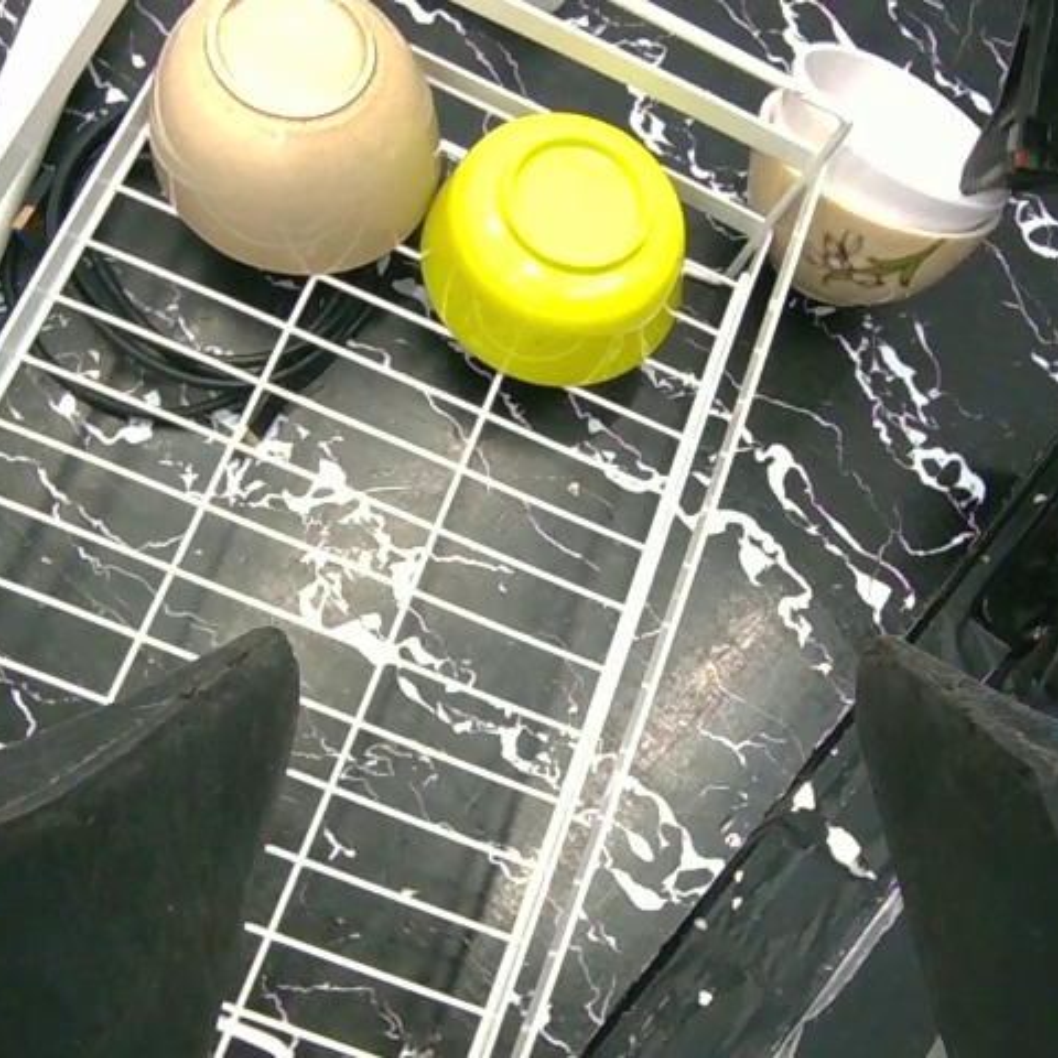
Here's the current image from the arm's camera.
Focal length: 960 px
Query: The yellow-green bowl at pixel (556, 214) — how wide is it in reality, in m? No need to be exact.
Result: 0.10 m
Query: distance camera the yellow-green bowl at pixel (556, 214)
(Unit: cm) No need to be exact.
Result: 36 cm
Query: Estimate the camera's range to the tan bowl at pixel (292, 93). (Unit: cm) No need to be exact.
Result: 33 cm
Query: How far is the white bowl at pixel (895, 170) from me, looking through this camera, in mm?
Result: 394 mm
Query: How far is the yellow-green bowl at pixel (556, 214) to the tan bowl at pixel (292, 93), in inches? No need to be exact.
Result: 4 in
